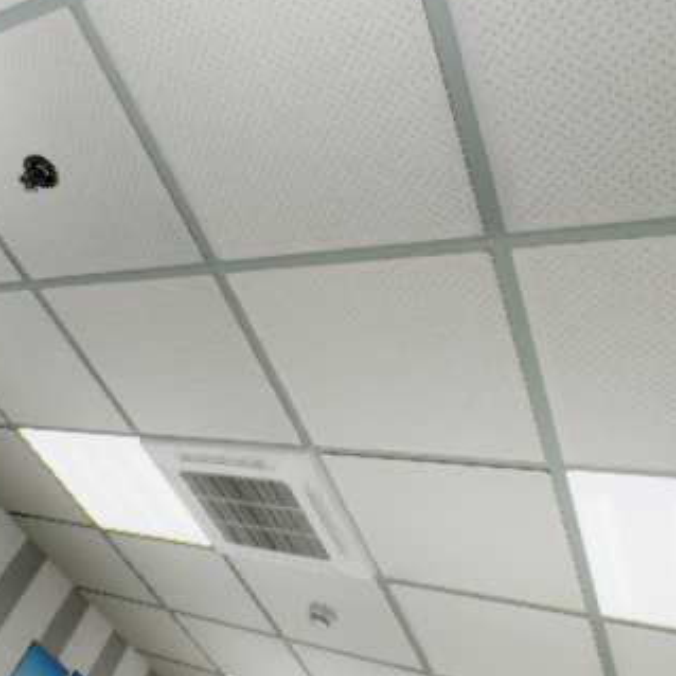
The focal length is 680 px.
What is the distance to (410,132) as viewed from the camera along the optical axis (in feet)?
5.88

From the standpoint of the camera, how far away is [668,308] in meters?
1.94

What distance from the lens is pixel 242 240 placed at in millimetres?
2265

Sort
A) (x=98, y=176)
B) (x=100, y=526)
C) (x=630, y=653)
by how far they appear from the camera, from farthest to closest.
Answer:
(x=100, y=526) → (x=630, y=653) → (x=98, y=176)

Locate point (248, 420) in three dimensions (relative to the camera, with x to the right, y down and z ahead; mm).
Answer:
(-405, 351, 3019)

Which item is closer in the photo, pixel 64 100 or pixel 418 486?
pixel 64 100

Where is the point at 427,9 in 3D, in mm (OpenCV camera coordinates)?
(207, -784, 1566)

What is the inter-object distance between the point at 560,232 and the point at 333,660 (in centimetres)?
366

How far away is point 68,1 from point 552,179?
1.45m

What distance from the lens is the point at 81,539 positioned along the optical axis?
4772 mm

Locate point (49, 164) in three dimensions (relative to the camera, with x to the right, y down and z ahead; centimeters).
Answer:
(-103, -62, 228)

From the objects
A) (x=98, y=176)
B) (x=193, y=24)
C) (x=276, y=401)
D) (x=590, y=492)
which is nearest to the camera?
(x=193, y=24)

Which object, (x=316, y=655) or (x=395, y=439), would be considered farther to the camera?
(x=316, y=655)

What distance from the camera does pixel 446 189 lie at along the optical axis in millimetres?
1886

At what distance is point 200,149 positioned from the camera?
205 centimetres

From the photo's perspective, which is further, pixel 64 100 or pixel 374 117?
pixel 64 100

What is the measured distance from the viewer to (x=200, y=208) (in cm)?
222

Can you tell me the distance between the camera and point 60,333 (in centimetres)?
304

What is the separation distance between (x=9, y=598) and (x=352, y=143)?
4.71 metres

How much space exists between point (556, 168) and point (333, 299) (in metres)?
0.87

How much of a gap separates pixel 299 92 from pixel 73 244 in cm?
125

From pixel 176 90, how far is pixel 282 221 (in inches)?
20.5

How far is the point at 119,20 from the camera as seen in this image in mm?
1807
